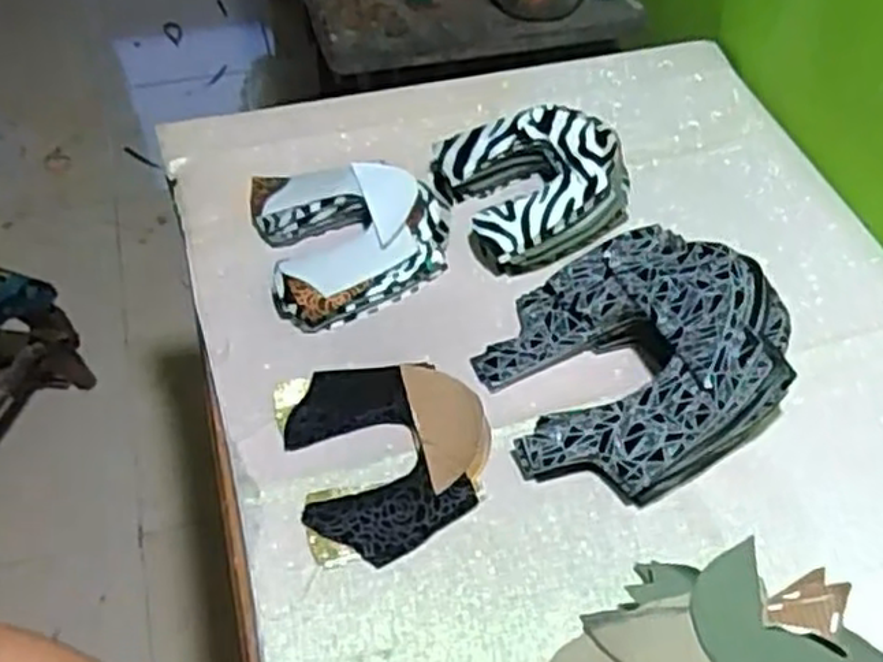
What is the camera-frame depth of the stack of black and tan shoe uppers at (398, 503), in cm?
65.9
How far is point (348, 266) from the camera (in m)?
0.762
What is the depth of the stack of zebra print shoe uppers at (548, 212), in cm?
81.9
